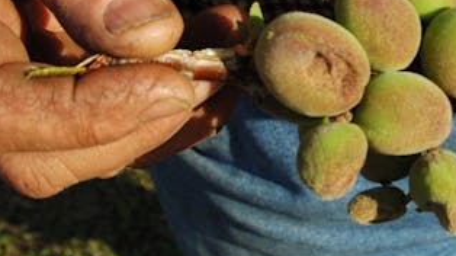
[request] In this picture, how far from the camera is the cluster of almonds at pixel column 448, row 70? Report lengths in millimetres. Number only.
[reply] 386
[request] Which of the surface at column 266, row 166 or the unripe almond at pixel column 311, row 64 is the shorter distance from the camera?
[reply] unripe almond at pixel column 311, row 64
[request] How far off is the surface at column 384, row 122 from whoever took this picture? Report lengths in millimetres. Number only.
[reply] 383
